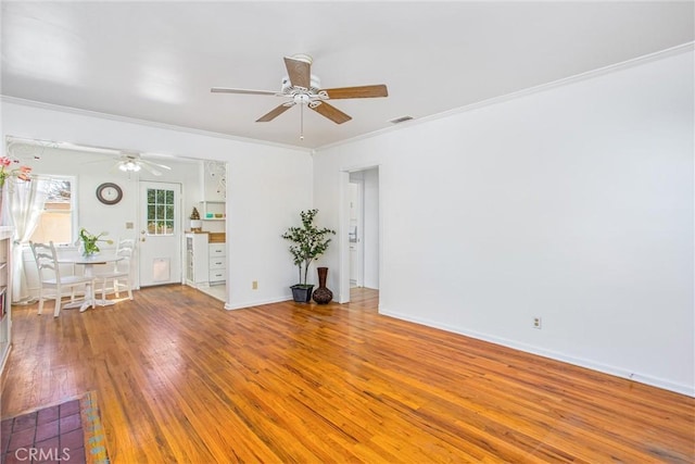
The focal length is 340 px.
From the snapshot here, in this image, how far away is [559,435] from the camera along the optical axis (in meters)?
2.03

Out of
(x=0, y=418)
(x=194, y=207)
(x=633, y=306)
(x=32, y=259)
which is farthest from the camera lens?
(x=194, y=207)

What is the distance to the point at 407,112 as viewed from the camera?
387cm

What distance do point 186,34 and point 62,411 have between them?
2650mm

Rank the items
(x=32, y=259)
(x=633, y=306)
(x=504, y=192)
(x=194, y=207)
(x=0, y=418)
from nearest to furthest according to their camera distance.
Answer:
(x=0, y=418)
(x=633, y=306)
(x=504, y=192)
(x=32, y=259)
(x=194, y=207)

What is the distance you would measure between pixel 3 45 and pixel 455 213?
13.3ft

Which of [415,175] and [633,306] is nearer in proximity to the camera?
[633,306]

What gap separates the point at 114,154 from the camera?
601 centimetres

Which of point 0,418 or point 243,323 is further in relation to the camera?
point 243,323

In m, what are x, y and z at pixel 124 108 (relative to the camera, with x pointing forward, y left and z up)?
(3.67, 2.40, 1.33)

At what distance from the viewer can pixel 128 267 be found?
18.4 feet

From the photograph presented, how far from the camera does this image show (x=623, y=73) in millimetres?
2723

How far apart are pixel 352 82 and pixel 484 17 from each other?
120 centimetres

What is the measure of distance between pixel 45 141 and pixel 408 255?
4263 mm

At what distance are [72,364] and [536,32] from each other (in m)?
4.53

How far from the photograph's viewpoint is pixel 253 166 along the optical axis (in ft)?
17.0

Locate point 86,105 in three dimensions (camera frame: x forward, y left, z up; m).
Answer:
(3.60, 2.76, 1.33)

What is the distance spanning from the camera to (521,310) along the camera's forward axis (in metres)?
3.34

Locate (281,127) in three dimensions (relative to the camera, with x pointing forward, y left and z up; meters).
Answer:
(4.45, 0.86, 1.36)

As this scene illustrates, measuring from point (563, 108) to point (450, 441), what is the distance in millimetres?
2884

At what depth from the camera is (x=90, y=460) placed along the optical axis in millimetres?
1816

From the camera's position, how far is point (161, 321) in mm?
4395
